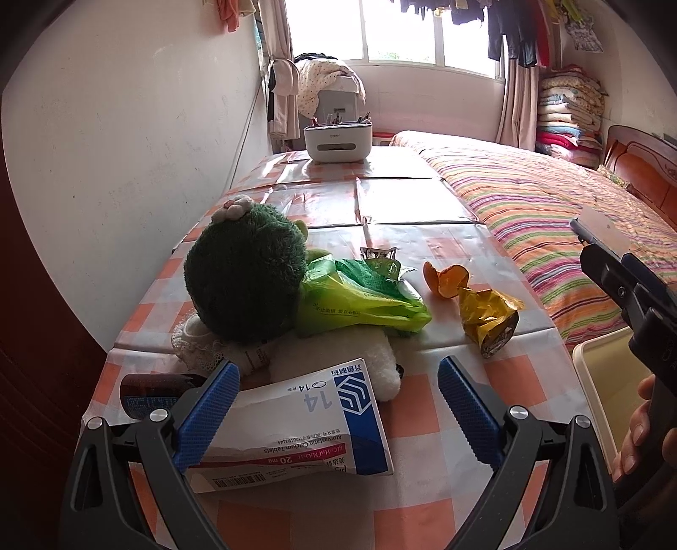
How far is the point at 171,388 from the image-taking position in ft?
0.538

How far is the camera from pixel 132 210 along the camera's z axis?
0.461m

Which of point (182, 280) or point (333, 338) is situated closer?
point (333, 338)

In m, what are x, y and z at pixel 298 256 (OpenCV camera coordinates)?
(-0.028, -0.022, 0.180)

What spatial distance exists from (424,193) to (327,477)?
1.761 feet

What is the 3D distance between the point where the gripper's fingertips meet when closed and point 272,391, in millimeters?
50

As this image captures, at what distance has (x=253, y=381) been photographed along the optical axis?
21.4 centimetres

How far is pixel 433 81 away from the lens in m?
1.841

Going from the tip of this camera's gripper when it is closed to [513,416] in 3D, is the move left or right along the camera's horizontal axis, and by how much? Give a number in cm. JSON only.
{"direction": "right", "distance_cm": 5.7}

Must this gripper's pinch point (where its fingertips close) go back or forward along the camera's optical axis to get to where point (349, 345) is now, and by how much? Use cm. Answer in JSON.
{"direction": "forward", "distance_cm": 5.4}

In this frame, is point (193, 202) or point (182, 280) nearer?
point (182, 280)

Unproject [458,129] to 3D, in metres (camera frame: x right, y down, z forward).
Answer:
(1.247, -1.645, 2.133)

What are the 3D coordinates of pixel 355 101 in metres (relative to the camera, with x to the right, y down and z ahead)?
(0.132, -1.453, 1.647)

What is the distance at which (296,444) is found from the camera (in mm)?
120

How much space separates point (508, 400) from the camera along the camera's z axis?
0.176 m

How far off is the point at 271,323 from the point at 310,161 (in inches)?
28.56

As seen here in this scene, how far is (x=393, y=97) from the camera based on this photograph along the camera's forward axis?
6.579 ft

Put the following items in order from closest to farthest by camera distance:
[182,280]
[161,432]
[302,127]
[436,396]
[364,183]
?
[161,432] < [436,396] < [182,280] < [364,183] < [302,127]

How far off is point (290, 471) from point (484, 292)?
0.757 ft

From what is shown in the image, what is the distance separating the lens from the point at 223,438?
116mm

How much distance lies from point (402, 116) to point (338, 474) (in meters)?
2.772

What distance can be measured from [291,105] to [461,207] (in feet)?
4.876

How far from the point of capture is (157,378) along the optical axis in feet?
0.550

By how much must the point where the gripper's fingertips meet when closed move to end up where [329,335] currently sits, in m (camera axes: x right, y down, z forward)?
(-0.006, 0.001, 0.060)

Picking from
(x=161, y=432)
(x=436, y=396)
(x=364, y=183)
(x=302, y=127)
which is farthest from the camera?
(x=302, y=127)

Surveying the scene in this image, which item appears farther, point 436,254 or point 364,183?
point 364,183

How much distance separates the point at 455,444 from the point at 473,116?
2.966m
